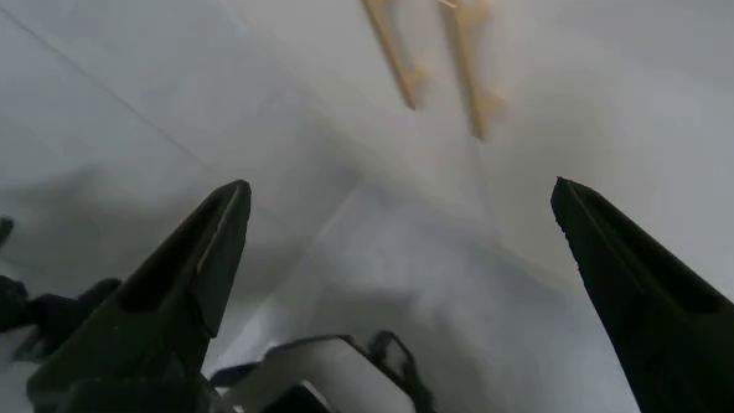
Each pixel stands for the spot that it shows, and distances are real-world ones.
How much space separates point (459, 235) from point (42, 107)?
772 mm

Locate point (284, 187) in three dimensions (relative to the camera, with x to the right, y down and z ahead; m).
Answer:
(-0.189, -0.043, 0.932)

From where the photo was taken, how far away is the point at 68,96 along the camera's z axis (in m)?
0.578

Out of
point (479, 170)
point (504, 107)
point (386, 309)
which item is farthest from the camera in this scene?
point (386, 309)

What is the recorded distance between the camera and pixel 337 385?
0.663m

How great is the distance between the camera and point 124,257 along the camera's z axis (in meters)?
0.739

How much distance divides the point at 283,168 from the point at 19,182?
17.74 inches

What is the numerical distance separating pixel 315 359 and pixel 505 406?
1.208 feet

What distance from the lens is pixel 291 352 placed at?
0.732 m

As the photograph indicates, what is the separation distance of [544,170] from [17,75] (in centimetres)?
69.8

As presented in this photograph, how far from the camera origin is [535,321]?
0.783m

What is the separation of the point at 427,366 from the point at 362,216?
0.390 metres

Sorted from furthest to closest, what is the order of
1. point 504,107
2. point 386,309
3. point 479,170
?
point 386,309
point 479,170
point 504,107

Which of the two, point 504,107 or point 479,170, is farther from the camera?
point 479,170

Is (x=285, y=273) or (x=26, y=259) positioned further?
(x=285, y=273)

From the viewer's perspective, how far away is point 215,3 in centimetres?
64.5

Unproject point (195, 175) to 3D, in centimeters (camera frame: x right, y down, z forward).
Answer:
(-32.5, -5.9, 76.8)

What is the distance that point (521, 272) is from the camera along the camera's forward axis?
0.826 m

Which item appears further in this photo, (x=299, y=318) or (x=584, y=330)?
(x=299, y=318)

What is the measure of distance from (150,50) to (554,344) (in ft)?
2.827

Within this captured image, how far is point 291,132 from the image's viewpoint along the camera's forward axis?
87.1cm

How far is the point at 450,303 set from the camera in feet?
2.824

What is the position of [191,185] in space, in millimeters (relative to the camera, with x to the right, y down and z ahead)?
(-334, -40, 772)
